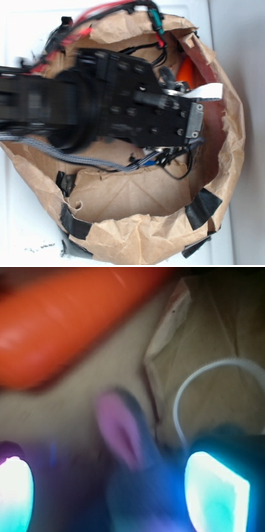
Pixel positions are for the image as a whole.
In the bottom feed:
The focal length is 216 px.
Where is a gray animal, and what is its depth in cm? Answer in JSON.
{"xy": [141, 492], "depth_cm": 9.3}
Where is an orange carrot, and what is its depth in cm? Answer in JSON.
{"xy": [60, 316], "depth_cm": 7.6}
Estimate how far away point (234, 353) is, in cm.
10.1
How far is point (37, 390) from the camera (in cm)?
8.7
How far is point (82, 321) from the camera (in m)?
0.079
